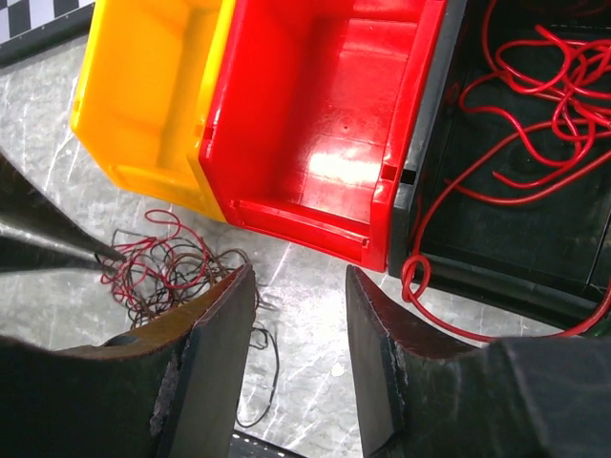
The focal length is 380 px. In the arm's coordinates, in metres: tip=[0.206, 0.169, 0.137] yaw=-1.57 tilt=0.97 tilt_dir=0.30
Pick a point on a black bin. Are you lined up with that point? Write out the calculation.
Black bin: pixel (536, 260)
Going straight down, the gripper lands at: (379, 259)
Error right in the picture: about 0.096 m
Error up in the picture: about 0.001 m
Picture right, in the arm's axes = (cos(yaw), sin(yaw)) = (cos(-1.57), sin(-1.57)) = (0.001, -1.000)
Picture up, in the arm's axes = (-sin(yaw), cos(yaw)) = (1.000, 0.001)
Move = error right * picture right + error up * picture up = 0.096 * (0.001, -1.000) + 0.001 * (1.000, 0.001) = (0.001, -0.096) m
Goal = tip + move = (0.206, 0.169) + (0.001, -0.096) = (0.207, 0.073) m
Distance to move = sqrt(0.001^2 + (-0.096)^2) = 0.096 m
Lined up (within 0.02 m)? 0.096 >= 0.02, so no
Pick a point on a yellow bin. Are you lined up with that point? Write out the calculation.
Yellow bin: pixel (154, 56)
Going straight down, the gripper lands at: (379, 259)
Error right in the picture: about -0.178 m
Error up in the picture: about 0.166 m
Picture right, in the arm's axes = (cos(yaw), sin(yaw)) = (cos(-1.57), sin(-1.57)) = (0.001, -1.000)
Picture up, in the arm's axes = (-sin(yaw), cos(yaw)) = (1.000, 0.001)
Move = error right * picture right + error up * picture up = -0.178 * (0.001, -1.000) + 0.166 * (1.000, 0.001) = (0.166, 0.178) m
Goal = tip + move = (0.206, 0.169) + (0.166, 0.178) = (0.372, 0.347) m
Distance to move = sqrt(0.166^2 + 0.178^2) = 0.243 m
Lined up (within 0.02 m)? 0.243 >= 0.02, so no
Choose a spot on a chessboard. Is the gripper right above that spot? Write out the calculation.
Chessboard: pixel (32, 24)
Going straight down, the gripper lands at: (379, 259)
Error right in the picture: about -0.349 m
Error up in the picture: about 0.235 m
Picture right, in the arm's axes = (cos(yaw), sin(yaw)) = (cos(-1.57), sin(-1.57)) = (0.001, -1.000)
Picture up, in the arm's axes = (-sin(yaw), cos(yaw)) = (1.000, 0.001)
Move = error right * picture right + error up * picture up = -0.349 * (0.001, -1.000) + 0.235 * (1.000, 0.001) = (0.235, 0.349) m
Goal = tip + move = (0.206, 0.169) + (0.235, 0.349) = (0.441, 0.518) m
Distance to move = sqrt(0.235^2 + 0.349^2) = 0.421 m
Lined up (within 0.02 m)? 0.421 >= 0.02, so no
